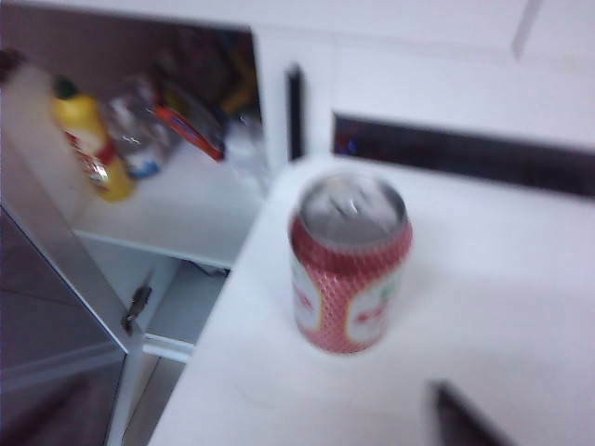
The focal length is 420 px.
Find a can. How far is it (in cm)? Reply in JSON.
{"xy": [350, 265], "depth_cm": 20.2}
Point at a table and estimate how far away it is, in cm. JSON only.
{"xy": [502, 316], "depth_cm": 29.8}
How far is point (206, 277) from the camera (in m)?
1.208
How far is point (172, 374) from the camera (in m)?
1.091
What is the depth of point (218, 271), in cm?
121.9
